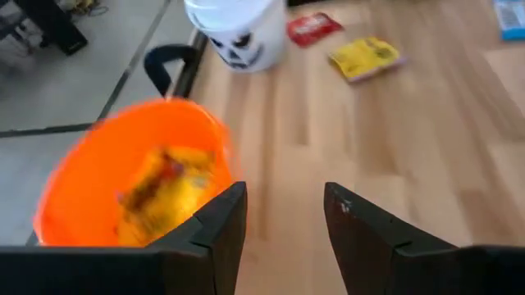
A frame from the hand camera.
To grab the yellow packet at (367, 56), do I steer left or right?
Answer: Right
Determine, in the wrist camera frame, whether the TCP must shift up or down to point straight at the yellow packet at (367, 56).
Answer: Up
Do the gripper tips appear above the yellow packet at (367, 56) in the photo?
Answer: No
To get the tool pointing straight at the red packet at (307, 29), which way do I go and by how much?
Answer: Right by 0.059 m, then up by 0.094 m
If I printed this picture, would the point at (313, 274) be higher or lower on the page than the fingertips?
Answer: Lower
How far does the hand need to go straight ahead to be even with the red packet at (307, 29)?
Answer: Approximately 0.382 m
